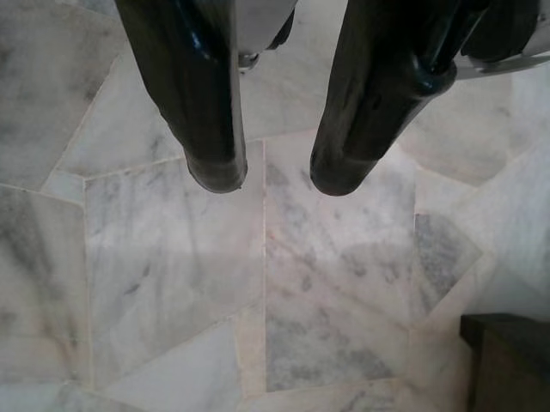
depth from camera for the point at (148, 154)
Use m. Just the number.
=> 0.588
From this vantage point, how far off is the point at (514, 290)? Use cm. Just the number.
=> 77.0
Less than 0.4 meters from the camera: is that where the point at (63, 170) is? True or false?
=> False
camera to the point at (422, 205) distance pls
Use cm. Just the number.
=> 69.3
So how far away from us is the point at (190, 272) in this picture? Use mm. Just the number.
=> 621
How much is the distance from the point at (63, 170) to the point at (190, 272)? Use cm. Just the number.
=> 27.7
